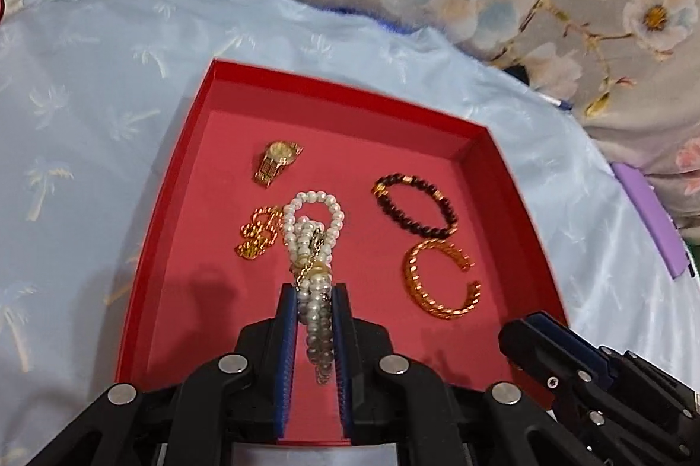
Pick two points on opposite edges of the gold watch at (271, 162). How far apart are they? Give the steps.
True span ≈ 3.8 cm
Edge pixels: (254, 180), (291, 142)
Span in pixels = √((291 - 254)² + (180 - 142)²) = 53 px
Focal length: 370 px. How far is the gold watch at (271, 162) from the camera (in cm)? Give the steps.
Depth = focal length × true span / span in pixels = 370 × 3.8 / 53 = 26.5 cm
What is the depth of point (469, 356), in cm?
20.4
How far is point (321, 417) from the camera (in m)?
0.161
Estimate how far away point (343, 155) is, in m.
0.290
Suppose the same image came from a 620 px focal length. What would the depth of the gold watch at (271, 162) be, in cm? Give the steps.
Depth = focal length × true span / span in pixels = 620 × 3.8 / 53 = 44.5 cm
